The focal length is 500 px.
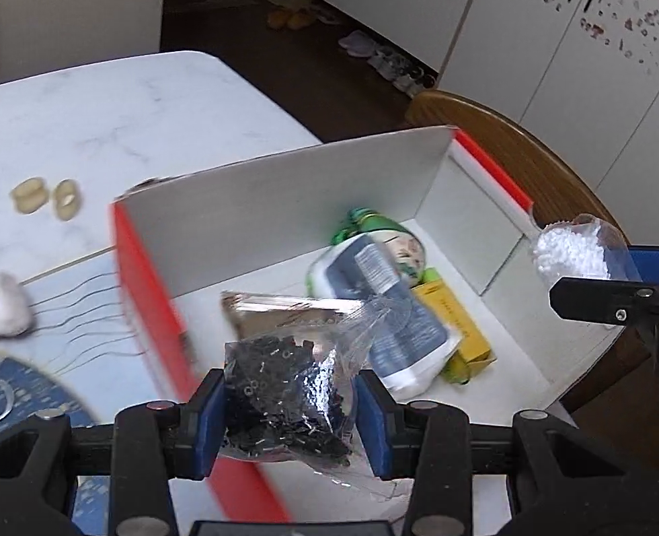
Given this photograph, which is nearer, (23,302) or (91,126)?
(23,302)

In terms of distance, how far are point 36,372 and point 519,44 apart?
194.1cm

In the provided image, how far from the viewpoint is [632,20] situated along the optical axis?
1.34 metres

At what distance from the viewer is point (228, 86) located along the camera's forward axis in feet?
1.81

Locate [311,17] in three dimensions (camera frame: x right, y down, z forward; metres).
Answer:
(-0.078, -1.344, 2.475)

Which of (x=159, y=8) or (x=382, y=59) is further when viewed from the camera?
(x=382, y=59)

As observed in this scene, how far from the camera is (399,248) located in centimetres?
37.6

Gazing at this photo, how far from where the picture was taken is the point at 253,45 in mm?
2235

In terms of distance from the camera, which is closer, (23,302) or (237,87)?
(23,302)

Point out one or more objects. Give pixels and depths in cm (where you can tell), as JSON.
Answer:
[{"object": "foil pouch", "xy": [290, 308], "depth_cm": 33.1}, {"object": "green bottle", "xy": [364, 223], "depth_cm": 38.1}, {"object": "white packet", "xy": [384, 297]}, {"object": "white bead bag", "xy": [569, 250], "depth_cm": 21.1}]

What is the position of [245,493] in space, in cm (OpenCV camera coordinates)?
(-3.6, 10.0, 20.5)

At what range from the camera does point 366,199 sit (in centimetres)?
40.6

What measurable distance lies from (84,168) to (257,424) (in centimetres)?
37.0

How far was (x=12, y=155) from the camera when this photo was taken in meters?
0.40

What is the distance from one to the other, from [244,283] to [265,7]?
2.68 metres

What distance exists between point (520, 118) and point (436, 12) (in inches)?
22.65

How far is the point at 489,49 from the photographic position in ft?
5.97

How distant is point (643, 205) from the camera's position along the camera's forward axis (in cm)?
158.4
